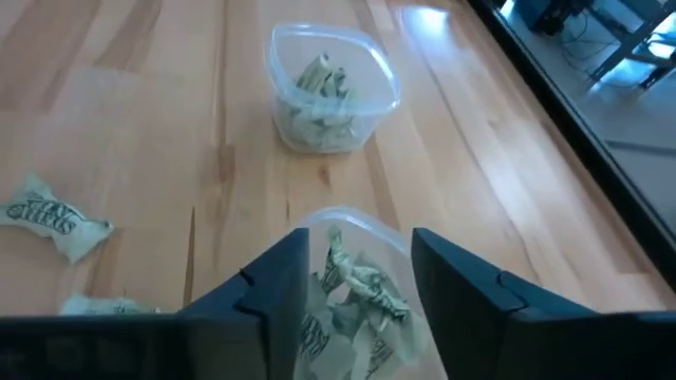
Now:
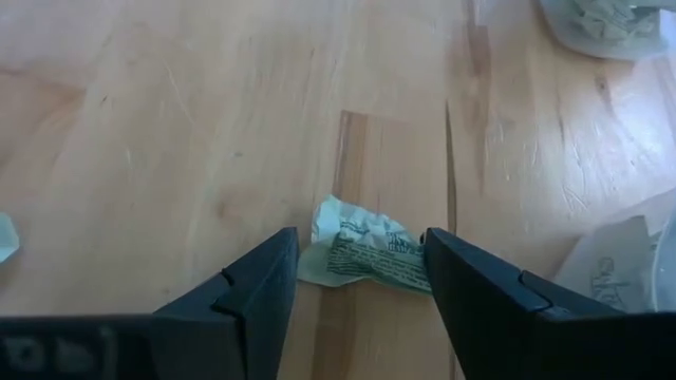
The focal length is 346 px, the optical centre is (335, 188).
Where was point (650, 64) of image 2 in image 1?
[361, 151]
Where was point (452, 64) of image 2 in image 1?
[201, 179]
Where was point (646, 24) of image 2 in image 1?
[329, 134]
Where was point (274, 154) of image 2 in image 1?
[35, 274]
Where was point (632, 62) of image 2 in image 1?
[347, 152]
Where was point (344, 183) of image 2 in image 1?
[96, 286]
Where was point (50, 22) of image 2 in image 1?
out of view
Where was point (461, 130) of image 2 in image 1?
[203, 226]
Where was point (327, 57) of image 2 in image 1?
[94, 191]
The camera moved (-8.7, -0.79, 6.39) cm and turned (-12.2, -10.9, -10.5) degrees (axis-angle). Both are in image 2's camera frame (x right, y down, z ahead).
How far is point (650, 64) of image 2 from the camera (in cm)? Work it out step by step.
Match in image 1: (361, 151)
Lens distortion: small
Corrected for the turn = (361, 151) rotated by (12.2, 10.9, 10.5) degrees = (446, 83)
Parallax in x = 446 - 650 = -204 px
Pixels from centre = 446 - 335 = 111 px
Depth = (focal length * move right - pixels from centre * move ahead) / parallax = (346 * (-8.7) - 111 * 6.39) / (-204) = (-3010.2 - 709.29) / (-204) = -3719.49 / (-204) = 18.2 cm
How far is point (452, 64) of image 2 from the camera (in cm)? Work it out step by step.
Match in image 1: (201, 179)
Lens distortion: small
Corrected for the turn = (201, 179) rotated by (12.2, 10.9, 10.5) degrees = (279, 88)
Parallax in x = 279 - 452 = -173 px
Pixels from centre = 279 - 335 = -56 px
Depth = (focal length * move right - pixels from centre * move ahead) / parallax = (346 * (-8.7) - (-56) * 6.39) / (-173) = (-3010.2 - (-357.84)) / (-173) = -2652.36 / (-173) = 15.3 cm
